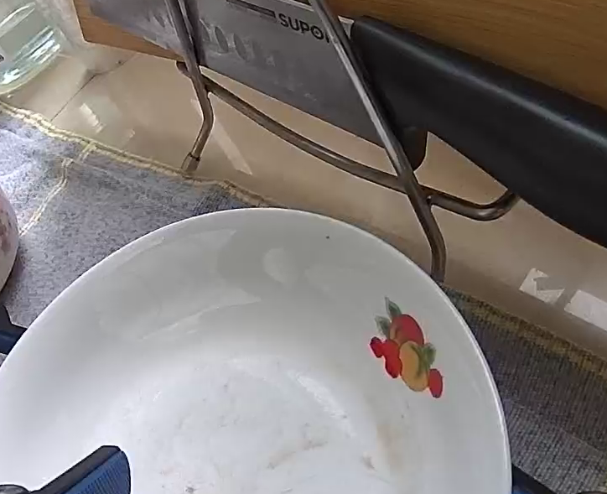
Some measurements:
Out of the point at <473, 70> and the point at <101, 252>, which is closer in?
=> the point at <473, 70>
What's nearer the camera in this picture, the point at <329, 402> or the point at <132, 145>?
=> the point at <329, 402>
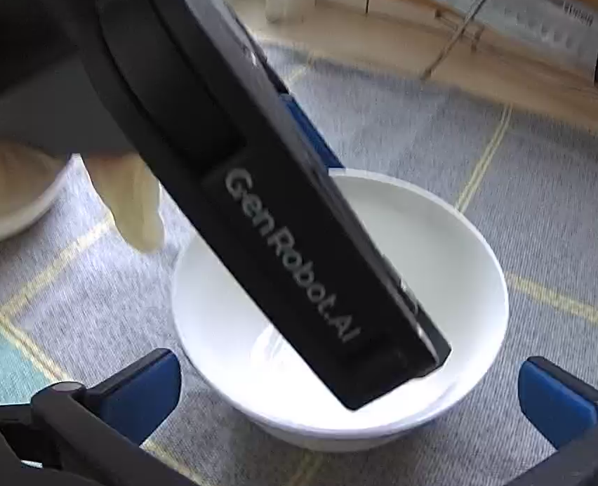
Out of the point at <523, 86> and the point at <222, 47>, which is closer in?
=> the point at <222, 47>
What's nearer the camera in this picture, the point at <200, 169> or the point at <415, 277>?
=> the point at <200, 169>
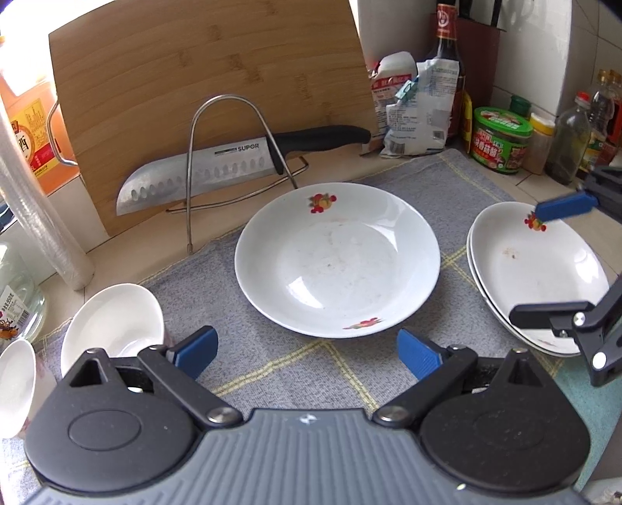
Out of the point at <404, 376> and the point at <365, 253>, which is closer in?
=> the point at <404, 376>
